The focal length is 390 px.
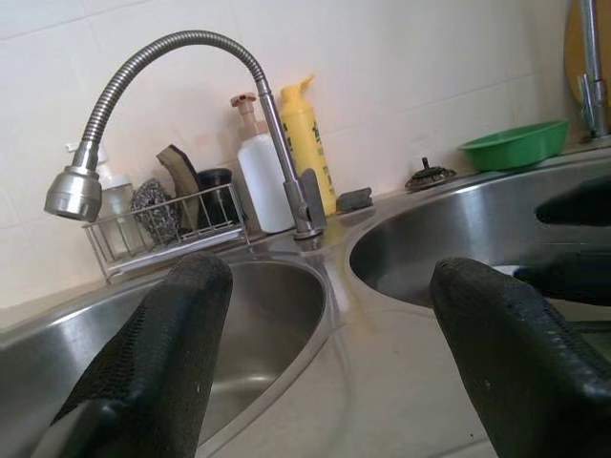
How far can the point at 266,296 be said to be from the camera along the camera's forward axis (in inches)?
17.78

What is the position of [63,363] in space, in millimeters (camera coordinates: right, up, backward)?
(-278, -153, -439)

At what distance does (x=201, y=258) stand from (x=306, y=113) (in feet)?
1.551

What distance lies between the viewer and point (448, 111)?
1.983 feet

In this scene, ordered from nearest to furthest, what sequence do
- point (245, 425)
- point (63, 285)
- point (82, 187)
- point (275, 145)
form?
point (245, 425) < point (82, 187) < point (275, 145) < point (63, 285)

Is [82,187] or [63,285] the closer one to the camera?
[82,187]

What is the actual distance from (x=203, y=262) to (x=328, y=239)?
0.379 metres

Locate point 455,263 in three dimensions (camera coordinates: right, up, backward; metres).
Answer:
(0.035, -0.008, -0.093)

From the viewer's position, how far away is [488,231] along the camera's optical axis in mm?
513

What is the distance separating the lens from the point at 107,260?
537 mm

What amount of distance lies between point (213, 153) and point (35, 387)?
1.174 feet

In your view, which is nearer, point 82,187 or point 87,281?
point 82,187

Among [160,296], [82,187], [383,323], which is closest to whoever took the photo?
[160,296]

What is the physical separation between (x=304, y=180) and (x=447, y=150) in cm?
29.5

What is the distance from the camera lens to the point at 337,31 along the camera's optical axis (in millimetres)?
559

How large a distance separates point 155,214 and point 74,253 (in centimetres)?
17.3

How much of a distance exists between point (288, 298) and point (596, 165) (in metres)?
0.394

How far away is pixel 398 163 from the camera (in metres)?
0.611

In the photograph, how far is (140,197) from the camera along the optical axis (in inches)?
19.91

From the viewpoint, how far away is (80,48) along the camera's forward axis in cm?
52.9

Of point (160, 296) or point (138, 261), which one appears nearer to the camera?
point (160, 296)

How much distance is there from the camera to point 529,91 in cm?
61.4

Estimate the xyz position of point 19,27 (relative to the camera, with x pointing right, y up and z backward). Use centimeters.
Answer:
(-38.5, 26.8, -51.8)
